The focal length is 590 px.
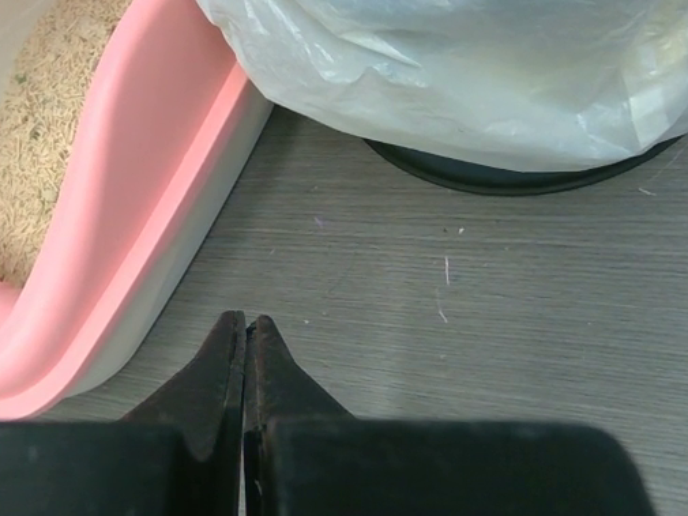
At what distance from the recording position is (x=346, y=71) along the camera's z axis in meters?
0.21

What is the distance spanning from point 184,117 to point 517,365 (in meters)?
0.22

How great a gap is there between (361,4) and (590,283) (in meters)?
0.21

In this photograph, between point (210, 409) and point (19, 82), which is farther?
point (19, 82)

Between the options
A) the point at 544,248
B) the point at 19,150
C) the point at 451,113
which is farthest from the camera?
the point at 19,150

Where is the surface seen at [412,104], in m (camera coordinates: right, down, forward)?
(0.023, -0.053, 0.207)

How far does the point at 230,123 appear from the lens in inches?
12.27

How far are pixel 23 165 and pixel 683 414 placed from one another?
0.44 metres

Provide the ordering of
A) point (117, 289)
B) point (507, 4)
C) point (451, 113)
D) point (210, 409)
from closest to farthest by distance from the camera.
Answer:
point (210, 409)
point (507, 4)
point (451, 113)
point (117, 289)

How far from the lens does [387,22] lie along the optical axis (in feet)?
0.61

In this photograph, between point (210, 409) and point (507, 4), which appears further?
point (507, 4)

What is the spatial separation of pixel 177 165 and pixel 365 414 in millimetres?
170

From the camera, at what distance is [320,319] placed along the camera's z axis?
35.1 cm

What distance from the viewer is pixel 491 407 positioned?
31.9 centimetres

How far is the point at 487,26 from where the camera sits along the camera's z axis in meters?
0.17

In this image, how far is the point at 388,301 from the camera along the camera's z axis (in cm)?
34.6

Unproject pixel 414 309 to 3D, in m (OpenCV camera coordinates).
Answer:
(0.039, 0.029, 0.342)

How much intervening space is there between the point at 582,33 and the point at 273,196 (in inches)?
9.34

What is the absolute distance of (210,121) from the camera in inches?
12.13

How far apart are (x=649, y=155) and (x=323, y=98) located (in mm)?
209

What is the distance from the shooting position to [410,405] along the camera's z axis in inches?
12.87

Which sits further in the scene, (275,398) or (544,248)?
(544,248)

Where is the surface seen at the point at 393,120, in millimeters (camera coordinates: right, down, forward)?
(17, -49, 215)
